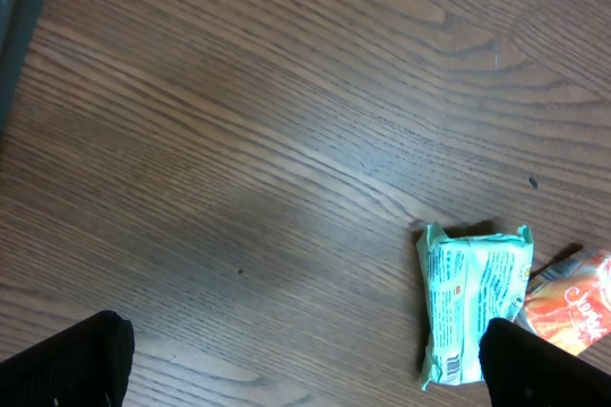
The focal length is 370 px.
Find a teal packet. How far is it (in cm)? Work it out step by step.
Position in the image: (476, 266)
Edge pixels: (426, 306), (521, 303)
Apparent size = √((521 - 426)² + (306 - 303)²) = 95 px
Actual size ≈ 6.6 cm
Distance = focal length × actual size / apparent size = 370 × 6.6 / 95 = 25.7 cm
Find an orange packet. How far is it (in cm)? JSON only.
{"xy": [582, 300], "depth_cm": 24.8}
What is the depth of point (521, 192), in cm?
26.7
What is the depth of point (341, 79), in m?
0.245
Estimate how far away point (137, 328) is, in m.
0.253
